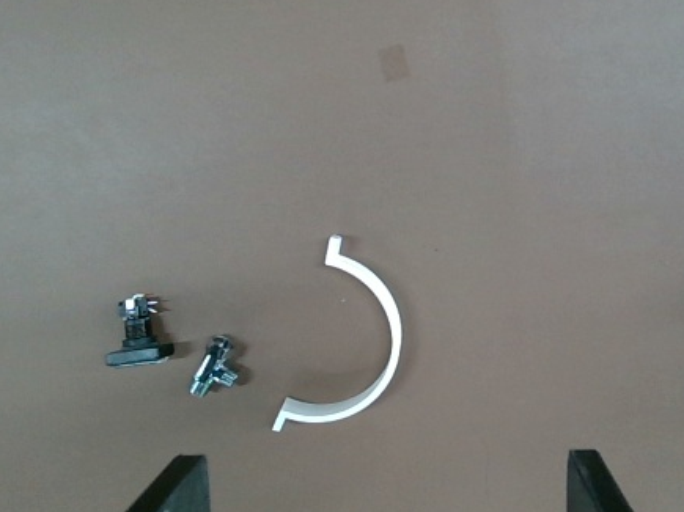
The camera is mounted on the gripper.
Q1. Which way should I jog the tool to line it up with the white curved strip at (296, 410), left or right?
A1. Left.

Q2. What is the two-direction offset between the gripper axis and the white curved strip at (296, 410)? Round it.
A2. Left: 12cm; down: 14cm.

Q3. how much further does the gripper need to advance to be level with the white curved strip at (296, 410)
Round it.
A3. 41cm.

